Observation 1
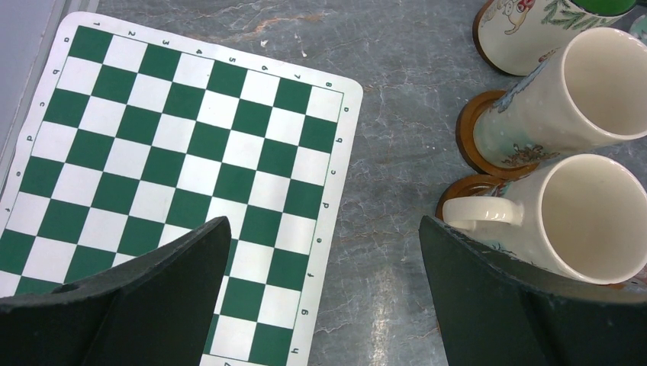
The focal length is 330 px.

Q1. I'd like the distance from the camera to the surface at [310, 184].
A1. I'd estimate 0.35 metres.

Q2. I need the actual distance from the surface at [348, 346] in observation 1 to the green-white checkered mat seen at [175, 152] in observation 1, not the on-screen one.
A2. Straight line: 0.27 metres.

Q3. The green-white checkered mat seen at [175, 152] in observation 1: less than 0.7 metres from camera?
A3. Yep.

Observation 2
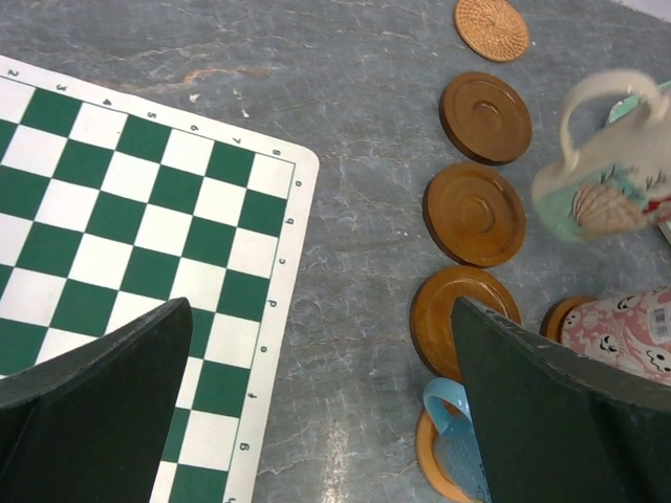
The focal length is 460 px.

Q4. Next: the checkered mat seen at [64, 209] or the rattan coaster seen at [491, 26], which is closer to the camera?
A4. That's the checkered mat.

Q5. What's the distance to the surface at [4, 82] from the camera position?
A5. The camera is 0.36 metres from the surface at [4, 82].

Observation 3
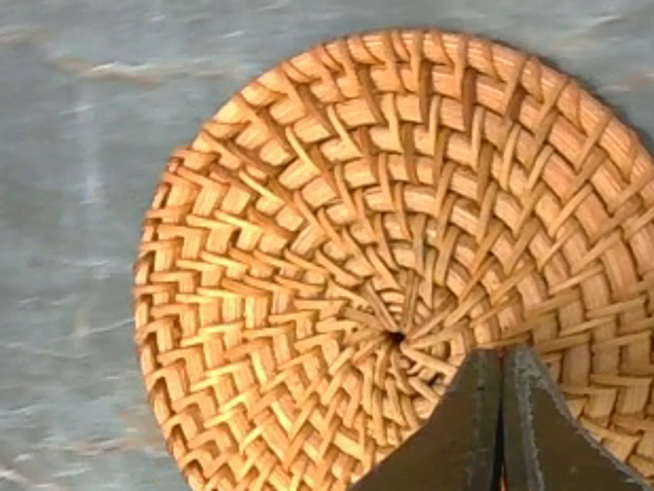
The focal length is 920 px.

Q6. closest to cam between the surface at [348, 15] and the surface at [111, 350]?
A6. The surface at [348, 15], I think.

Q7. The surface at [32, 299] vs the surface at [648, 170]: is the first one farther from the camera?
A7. Yep.

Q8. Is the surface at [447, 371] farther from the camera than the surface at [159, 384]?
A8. Nope.

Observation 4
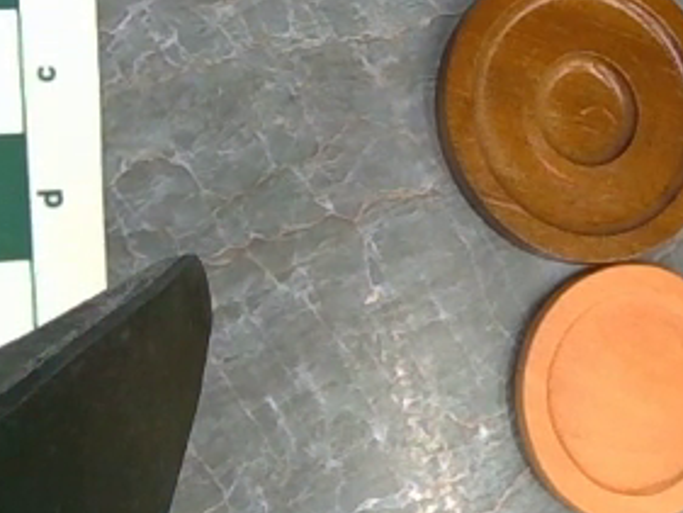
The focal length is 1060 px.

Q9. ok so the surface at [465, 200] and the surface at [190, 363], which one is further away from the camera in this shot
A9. The surface at [465, 200] is further.

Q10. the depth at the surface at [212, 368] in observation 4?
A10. It's roughly 0.34 metres from the lens.

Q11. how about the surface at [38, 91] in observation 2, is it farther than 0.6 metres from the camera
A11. Nope.

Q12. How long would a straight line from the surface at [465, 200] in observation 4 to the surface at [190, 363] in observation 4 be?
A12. Estimated: 0.22 metres.

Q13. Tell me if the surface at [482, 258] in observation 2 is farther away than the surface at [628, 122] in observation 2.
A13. Yep.

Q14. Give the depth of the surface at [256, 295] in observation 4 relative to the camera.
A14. Its depth is about 0.34 metres.

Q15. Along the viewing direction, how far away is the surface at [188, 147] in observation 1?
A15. The depth is 0.34 metres.

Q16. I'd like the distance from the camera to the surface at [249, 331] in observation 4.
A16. Depth: 0.34 metres.

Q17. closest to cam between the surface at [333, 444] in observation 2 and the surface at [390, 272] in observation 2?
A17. Looks like the surface at [333, 444] in observation 2.

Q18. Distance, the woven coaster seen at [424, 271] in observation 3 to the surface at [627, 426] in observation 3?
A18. ~0.04 metres

